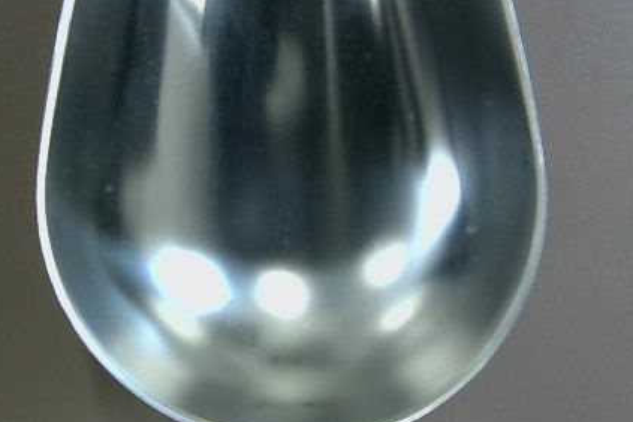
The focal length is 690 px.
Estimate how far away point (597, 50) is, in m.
0.181
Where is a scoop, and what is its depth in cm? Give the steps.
Position in the image: (292, 192)
Edges: (39, 225), (542, 225)
Span in pixels = 542 - 39 = 503 px
True span ≈ 11.7 cm
Depth = focal length · true span / span in pixels = 690 · 11.7 / 503 = 16.0 cm
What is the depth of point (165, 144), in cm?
15.8
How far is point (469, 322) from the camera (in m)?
0.156
